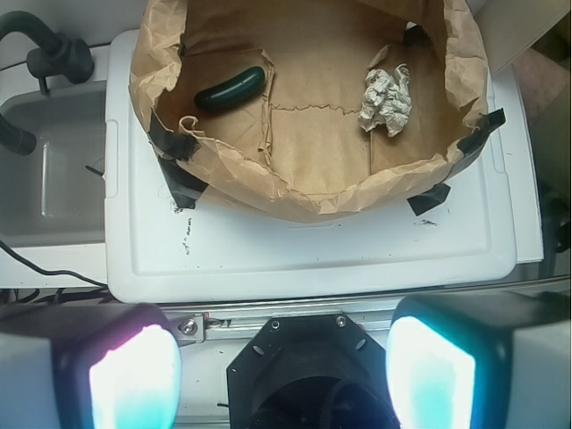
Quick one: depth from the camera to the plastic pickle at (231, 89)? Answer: 28.5 centimeters, roughly.
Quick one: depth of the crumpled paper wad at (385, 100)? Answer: 26.2 centimeters, roughly.
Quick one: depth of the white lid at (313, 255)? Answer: 28.6 centimeters, roughly.
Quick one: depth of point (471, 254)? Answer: 28.2 centimeters, roughly.
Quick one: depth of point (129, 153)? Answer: 30.0 centimeters, roughly.
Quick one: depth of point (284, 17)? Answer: 28.8 centimeters, roughly.
